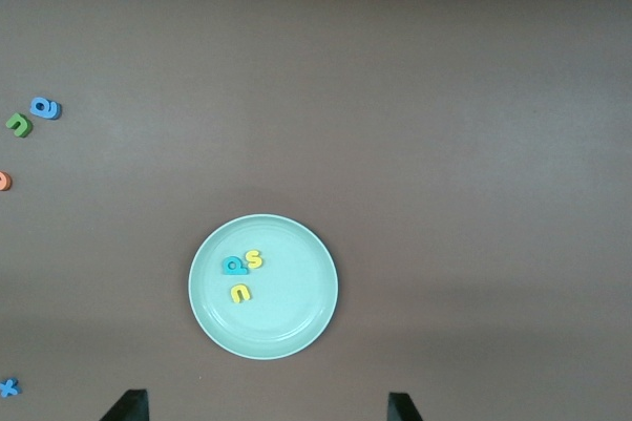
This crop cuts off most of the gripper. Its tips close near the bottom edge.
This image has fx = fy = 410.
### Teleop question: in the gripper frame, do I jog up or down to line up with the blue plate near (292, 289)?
Down.

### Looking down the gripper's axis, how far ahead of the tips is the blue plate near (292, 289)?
397mm.

